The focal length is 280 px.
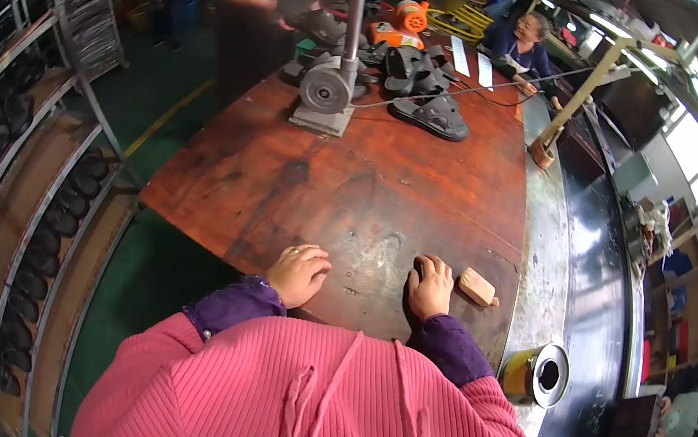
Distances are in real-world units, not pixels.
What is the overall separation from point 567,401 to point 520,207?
642mm

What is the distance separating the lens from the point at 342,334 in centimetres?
31.7

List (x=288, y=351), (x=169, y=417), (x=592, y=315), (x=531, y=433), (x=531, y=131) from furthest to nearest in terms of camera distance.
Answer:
(x=531, y=131) > (x=592, y=315) > (x=531, y=433) > (x=288, y=351) > (x=169, y=417)

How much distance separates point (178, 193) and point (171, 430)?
508 millimetres

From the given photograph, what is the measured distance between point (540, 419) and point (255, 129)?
3.413 feet

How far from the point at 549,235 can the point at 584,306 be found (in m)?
0.31

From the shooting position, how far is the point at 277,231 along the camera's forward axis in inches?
21.30

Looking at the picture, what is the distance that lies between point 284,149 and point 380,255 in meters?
0.33

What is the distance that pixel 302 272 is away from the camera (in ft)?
1.49

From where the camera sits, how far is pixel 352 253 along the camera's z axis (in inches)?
21.95

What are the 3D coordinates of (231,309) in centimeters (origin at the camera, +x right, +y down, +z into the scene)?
(-16.8, 12.9, 35.8)

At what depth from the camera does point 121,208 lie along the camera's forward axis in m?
0.96

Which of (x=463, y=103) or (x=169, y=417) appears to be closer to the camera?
(x=169, y=417)

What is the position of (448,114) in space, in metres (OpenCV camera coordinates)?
(0.301, -0.315, 0.765)

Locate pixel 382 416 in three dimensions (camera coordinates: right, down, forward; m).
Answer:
(0.031, 0.170, 0.196)

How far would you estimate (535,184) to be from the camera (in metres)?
0.82

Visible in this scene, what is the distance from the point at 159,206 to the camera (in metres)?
0.49

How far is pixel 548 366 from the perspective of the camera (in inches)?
15.97

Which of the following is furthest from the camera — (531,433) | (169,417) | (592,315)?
(592,315)

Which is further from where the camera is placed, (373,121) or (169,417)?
(373,121)

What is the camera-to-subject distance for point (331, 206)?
594 millimetres

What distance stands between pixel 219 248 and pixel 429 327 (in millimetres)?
413

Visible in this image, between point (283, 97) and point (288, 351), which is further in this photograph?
point (283, 97)
